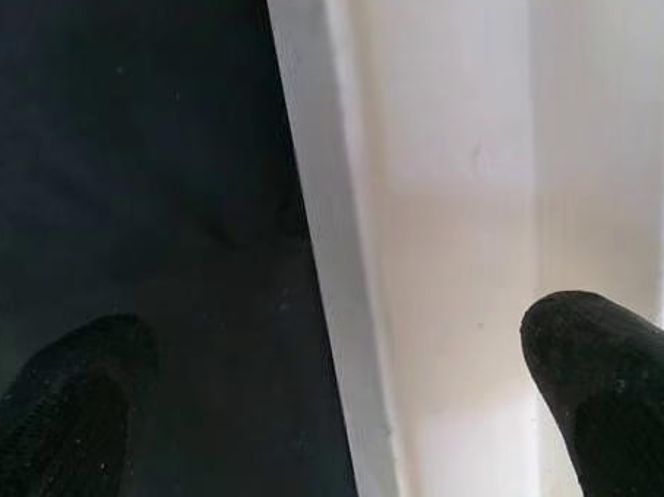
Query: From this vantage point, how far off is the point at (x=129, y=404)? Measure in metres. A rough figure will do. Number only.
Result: 0.08
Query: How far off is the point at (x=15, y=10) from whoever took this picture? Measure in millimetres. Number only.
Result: 123
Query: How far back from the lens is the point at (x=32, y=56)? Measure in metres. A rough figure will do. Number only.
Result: 0.13
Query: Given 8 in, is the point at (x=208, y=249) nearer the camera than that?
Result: Yes.
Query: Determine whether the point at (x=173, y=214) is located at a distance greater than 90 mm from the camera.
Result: Yes.
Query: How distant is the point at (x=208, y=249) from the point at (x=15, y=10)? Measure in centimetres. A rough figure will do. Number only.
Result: 7
